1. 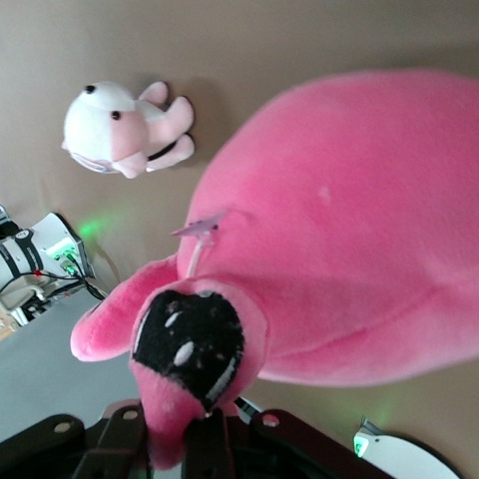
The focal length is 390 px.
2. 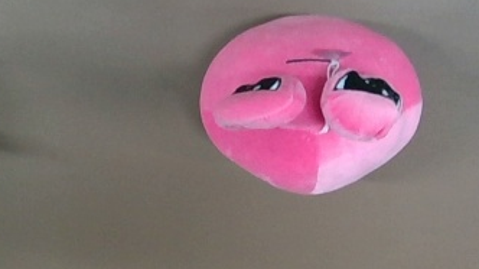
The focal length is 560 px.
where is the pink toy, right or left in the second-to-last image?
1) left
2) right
1
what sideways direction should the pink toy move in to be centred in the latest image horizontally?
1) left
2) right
1
